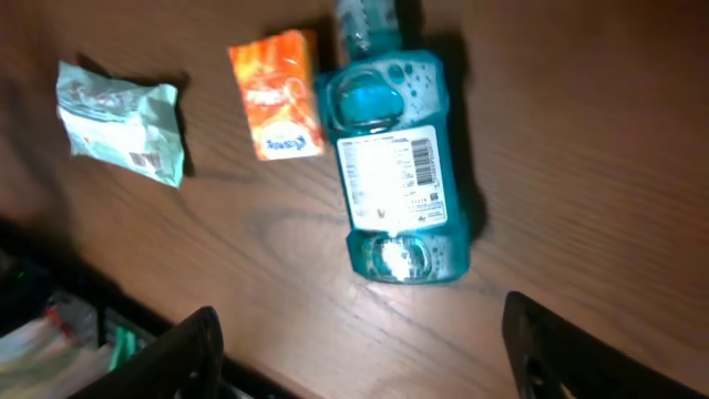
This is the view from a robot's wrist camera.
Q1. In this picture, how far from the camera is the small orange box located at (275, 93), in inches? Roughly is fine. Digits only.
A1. 8

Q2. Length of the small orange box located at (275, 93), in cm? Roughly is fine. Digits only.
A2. 7

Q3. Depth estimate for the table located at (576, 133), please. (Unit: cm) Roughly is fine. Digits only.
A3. 19

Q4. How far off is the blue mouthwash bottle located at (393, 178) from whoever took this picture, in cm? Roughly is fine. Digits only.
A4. 20

